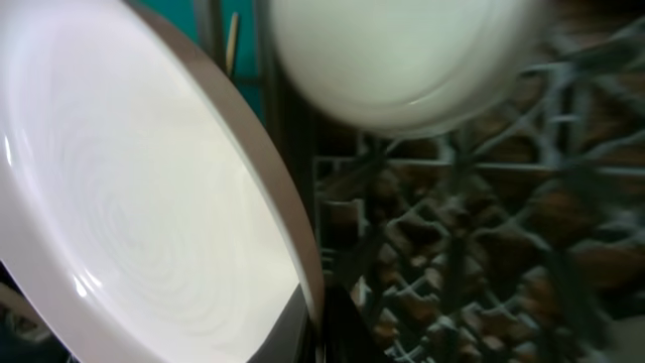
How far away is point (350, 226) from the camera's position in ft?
0.787

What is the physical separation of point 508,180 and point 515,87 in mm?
53

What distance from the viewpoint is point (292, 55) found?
0.457 feet

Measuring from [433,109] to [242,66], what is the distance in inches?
7.24

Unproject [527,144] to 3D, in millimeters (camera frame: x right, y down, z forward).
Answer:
(115, -19, 180)

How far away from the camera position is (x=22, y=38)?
0.397ft

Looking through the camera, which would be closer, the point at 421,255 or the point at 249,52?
the point at 421,255

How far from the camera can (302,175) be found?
23.0 centimetres

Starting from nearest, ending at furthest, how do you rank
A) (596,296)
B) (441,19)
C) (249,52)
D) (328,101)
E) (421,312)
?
(441,19) → (328,101) → (596,296) → (421,312) → (249,52)

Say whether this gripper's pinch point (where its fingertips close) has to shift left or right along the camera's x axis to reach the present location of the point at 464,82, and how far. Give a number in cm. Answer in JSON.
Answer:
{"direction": "right", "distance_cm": 5.1}

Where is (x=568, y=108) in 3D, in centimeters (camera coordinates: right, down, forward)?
(12.8, -3.7, 16.6)

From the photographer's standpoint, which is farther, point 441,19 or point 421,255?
point 421,255

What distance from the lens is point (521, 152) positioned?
182 mm

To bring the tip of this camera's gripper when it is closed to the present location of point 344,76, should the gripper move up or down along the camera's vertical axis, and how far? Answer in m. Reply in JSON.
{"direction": "up", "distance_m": 0.077}

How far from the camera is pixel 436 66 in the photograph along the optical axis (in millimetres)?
116

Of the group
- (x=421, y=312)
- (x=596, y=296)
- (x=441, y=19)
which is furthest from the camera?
(x=421, y=312)

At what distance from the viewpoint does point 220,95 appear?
0.253 feet

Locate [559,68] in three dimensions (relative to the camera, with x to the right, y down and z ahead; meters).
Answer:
(0.121, -0.056, 0.163)

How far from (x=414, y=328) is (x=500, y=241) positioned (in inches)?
3.47

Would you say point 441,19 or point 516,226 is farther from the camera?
point 516,226

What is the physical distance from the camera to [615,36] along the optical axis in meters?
0.153

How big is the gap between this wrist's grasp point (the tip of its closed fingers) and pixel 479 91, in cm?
9.3

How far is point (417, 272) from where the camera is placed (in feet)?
0.743

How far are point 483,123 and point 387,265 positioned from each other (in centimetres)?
11.5

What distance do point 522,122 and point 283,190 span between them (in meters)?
0.159

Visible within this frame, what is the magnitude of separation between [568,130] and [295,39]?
0.482 feet

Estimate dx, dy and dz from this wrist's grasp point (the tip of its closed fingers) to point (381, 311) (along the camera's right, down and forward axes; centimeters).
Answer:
(4.6, 6.3, 14.8)
